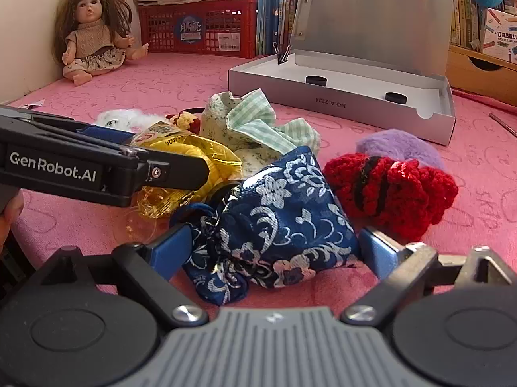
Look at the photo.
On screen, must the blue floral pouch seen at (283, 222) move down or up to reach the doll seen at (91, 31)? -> up
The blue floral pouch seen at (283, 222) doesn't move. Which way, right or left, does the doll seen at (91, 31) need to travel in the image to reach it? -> right
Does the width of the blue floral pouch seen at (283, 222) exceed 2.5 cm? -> yes
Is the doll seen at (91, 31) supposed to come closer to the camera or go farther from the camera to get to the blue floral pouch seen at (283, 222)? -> closer
